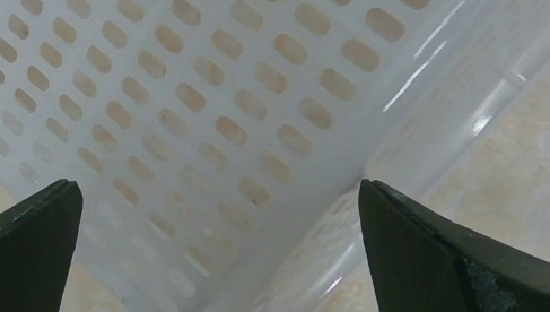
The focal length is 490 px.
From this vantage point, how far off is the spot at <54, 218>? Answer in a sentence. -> Relative to the camera, the spot at <54, 218> sits at a depth of 121 mm.
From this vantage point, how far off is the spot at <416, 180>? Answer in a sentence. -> Relative to the camera, the spot at <416, 180> sits at a depth of 224 mm.
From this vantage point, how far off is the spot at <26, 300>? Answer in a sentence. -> Relative to the camera, the spot at <26, 300> sits at a depth of 104 mm.
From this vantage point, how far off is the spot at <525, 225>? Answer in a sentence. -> Relative to the camera, the spot at <525, 225> sits at a depth of 223 mm.
